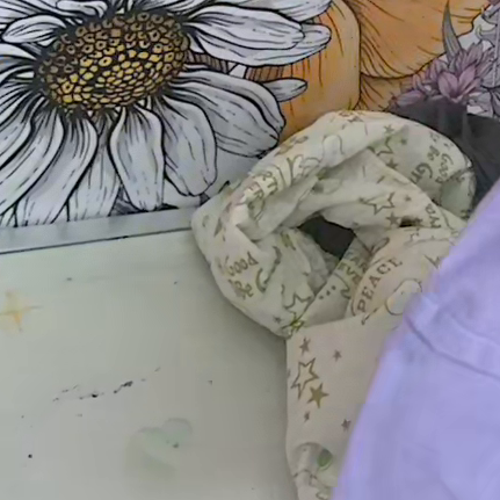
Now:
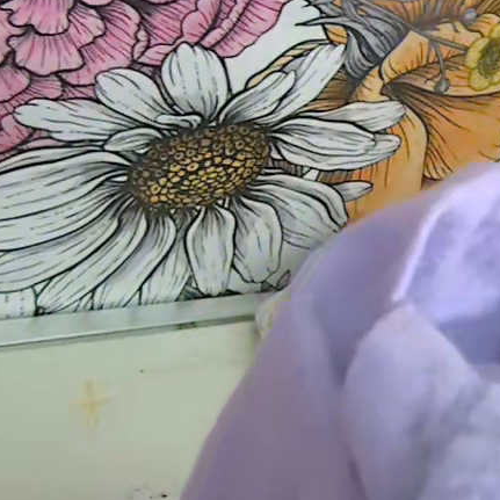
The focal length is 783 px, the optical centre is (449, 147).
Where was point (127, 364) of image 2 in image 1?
[52, 274]
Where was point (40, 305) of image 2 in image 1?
out of view
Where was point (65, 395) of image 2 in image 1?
out of view
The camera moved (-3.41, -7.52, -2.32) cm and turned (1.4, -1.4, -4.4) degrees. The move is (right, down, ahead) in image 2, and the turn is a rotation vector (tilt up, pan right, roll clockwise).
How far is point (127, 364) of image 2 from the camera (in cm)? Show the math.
Match in image 1: (52, 274)
Lens distortion: small, but non-square pixels can throw off triangulation
Estimated depth ≈ 58.7 cm
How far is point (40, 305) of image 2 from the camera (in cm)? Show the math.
Match in image 1: out of view, so can't triangulate
Estimated depth ≈ 60.1 cm
